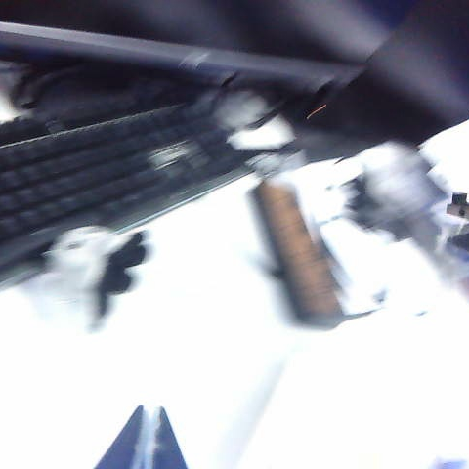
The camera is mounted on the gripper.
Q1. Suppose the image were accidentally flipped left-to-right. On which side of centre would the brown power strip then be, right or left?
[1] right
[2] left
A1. 2

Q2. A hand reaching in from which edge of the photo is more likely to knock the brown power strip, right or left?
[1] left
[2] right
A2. 2

